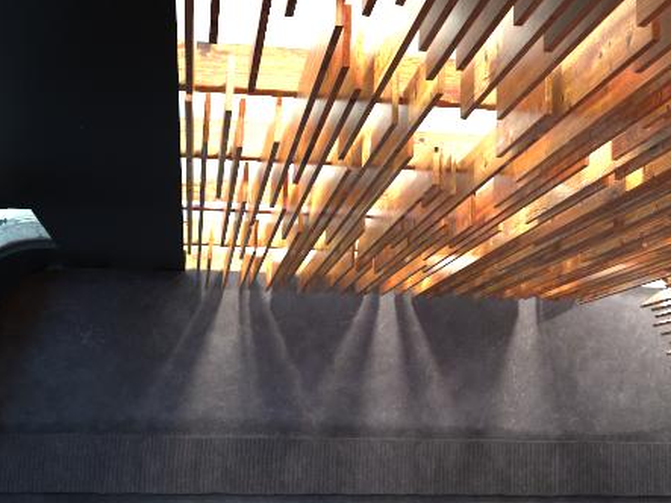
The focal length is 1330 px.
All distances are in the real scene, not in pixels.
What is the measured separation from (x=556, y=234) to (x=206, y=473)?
15.3 ft

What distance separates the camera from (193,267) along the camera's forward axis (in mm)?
11423

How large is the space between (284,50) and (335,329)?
21.0 feet

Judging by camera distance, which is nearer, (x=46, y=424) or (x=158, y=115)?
(x=158, y=115)

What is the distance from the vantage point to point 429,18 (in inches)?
148

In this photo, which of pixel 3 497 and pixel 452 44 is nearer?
pixel 452 44

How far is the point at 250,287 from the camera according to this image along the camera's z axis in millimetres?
11031

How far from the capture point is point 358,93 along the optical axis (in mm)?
4452

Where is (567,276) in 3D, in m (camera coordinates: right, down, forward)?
(1.73, 0.19, 9.89)

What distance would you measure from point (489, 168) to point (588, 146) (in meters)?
0.67

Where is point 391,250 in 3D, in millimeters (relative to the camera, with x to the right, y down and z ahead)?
(373, -9, 8828)

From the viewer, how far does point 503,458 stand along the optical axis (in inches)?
452

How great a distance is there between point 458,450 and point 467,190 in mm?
5454

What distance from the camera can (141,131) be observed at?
18.9 feet

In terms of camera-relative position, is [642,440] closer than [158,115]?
No

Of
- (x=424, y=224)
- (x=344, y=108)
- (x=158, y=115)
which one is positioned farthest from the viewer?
(x=424, y=224)

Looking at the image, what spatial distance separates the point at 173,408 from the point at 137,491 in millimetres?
693

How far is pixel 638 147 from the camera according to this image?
530cm

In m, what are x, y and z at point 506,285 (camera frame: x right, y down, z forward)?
(1.34, 0.26, 10.38)

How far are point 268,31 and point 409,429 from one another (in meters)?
6.03

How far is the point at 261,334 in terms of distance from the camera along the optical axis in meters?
11.4

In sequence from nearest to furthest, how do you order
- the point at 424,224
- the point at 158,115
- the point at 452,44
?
1. the point at 452,44
2. the point at 158,115
3. the point at 424,224

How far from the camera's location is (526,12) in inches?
138
